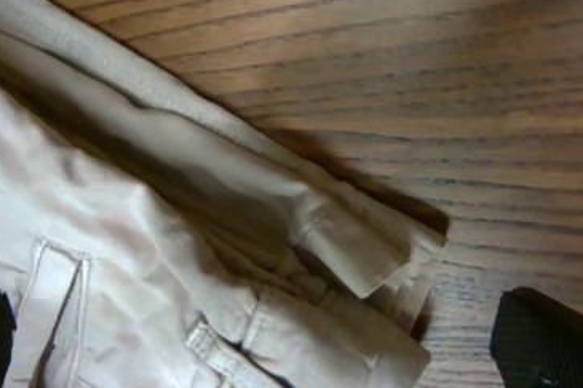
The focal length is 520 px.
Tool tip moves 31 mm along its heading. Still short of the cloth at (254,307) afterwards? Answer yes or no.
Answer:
Yes
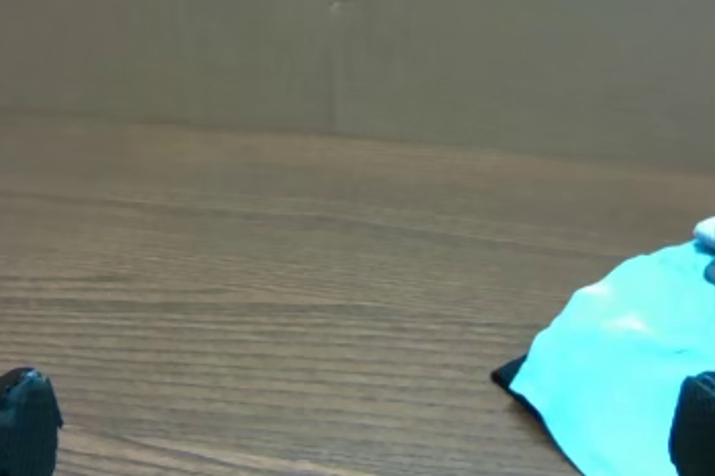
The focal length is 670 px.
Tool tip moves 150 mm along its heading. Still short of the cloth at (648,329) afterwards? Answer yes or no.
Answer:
Yes
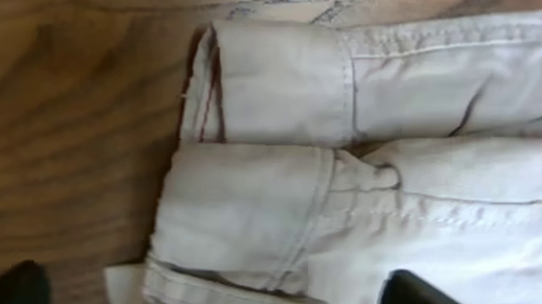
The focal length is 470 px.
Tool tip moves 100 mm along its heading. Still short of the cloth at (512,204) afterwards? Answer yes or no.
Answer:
No
